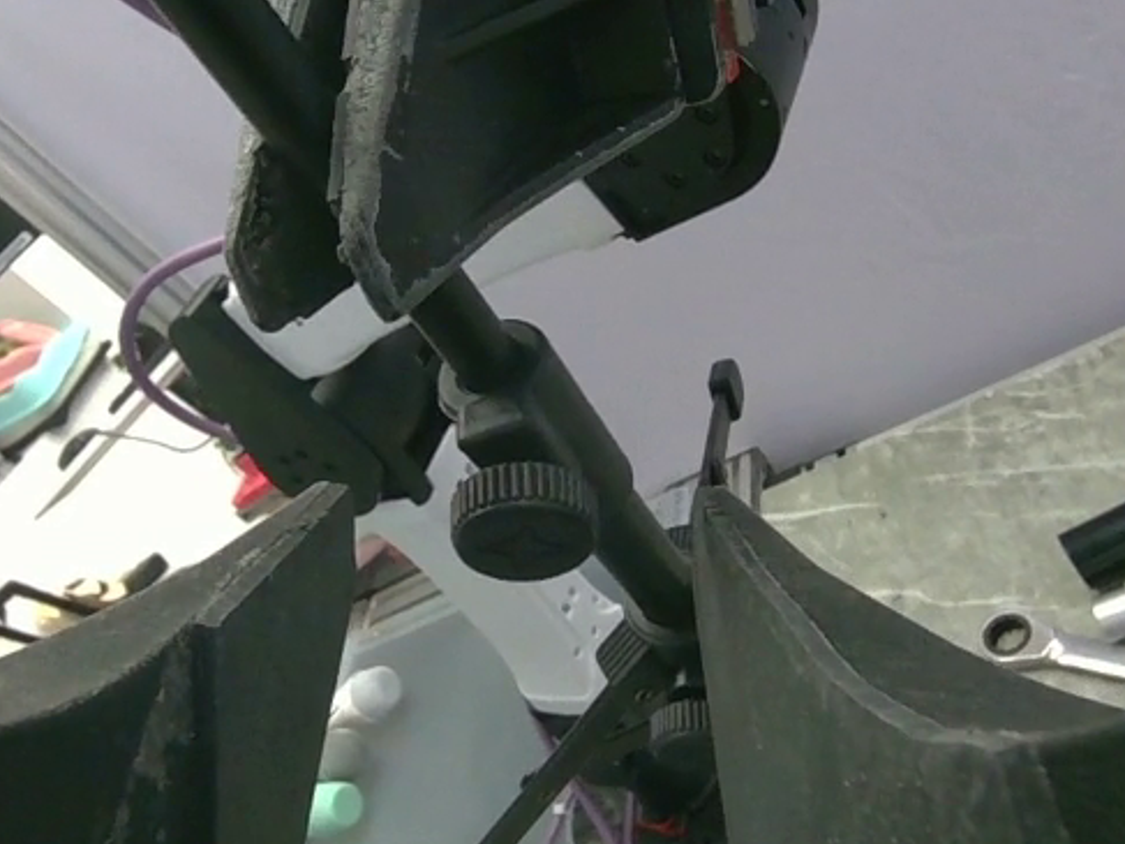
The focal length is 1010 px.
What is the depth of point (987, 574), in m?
0.637
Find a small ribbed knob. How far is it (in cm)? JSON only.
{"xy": [523, 505], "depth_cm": 14.6}
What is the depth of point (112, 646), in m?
0.085
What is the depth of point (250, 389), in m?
0.410
